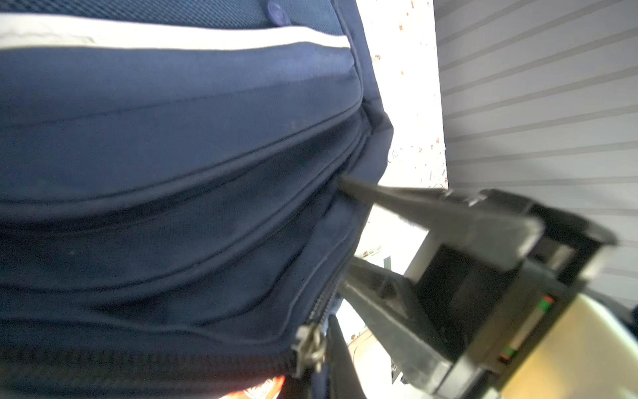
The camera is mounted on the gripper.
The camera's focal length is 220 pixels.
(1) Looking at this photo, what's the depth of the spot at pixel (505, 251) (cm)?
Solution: 8.2 centimeters or so.
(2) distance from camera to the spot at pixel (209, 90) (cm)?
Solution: 8.7 centimeters.
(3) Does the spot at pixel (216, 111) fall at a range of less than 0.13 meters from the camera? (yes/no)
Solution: Yes.
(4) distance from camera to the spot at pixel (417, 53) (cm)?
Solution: Maybe 44.0 centimeters.
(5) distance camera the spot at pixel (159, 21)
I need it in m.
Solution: The camera is 0.080 meters from the spot at pixel (159, 21).
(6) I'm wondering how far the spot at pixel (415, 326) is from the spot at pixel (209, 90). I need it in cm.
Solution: They're about 12.7 centimeters apart.
